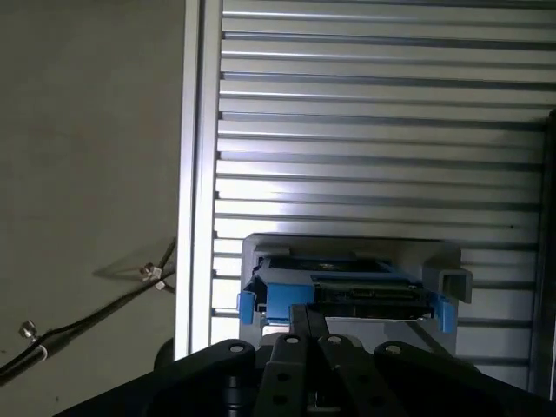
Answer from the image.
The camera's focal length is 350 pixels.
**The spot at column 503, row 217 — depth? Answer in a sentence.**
The spot at column 503, row 217 is at a depth of 34.3 cm.

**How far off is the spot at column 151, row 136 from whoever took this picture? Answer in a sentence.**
The spot at column 151, row 136 sits 116.2 cm from the camera.

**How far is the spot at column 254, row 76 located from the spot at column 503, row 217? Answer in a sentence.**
Measured in 3D, the distance from the spot at column 254, row 76 to the spot at column 503, row 217 is 28.8 cm.

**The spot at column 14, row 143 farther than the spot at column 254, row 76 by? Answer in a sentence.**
Measured from the camera, the spot at column 14, row 143 sits behind the spot at column 254, row 76 by 83.6 cm.

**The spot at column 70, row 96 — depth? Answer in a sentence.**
The z-distance from the camera to the spot at column 70, row 96 is 117.3 cm.

